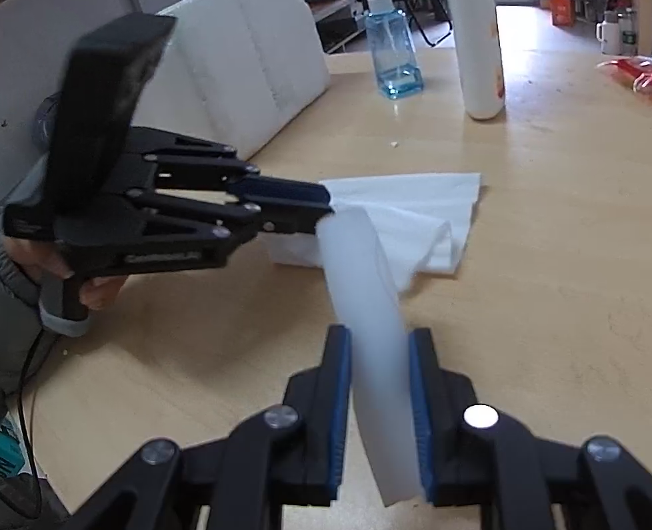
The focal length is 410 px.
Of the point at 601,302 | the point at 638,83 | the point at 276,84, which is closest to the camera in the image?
the point at 601,302

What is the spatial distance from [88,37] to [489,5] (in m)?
0.255

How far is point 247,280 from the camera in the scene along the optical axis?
0.823 ft

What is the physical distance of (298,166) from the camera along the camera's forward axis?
12.99 inches

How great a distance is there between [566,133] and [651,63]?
5.71 inches

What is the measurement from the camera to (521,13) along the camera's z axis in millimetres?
2496

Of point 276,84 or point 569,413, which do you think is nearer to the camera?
point 569,413

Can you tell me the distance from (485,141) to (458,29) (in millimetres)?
87

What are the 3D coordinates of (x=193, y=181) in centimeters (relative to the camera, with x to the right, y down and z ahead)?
(-7.7, -4.6, 22.4)

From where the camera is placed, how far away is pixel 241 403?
19.2 cm

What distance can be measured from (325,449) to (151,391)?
0.173 metres

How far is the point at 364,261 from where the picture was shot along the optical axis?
13.7 cm

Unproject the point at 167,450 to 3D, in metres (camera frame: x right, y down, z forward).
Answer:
(-0.033, 0.038, 0.073)

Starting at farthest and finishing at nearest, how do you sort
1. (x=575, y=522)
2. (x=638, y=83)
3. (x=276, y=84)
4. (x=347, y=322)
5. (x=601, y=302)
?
(x=276, y=84) > (x=638, y=83) > (x=601, y=302) > (x=347, y=322) > (x=575, y=522)

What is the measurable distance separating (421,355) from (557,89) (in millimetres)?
321

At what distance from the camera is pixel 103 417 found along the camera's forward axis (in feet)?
0.687

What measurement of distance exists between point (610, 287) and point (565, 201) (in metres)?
0.068

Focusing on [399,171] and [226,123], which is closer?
[399,171]

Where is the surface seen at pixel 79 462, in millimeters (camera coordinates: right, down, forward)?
(-150, 118, 190)

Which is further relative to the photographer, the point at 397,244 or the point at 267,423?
the point at 397,244

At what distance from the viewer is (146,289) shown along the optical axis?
0.277 meters

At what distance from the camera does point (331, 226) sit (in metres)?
0.150

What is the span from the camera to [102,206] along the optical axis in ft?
0.555
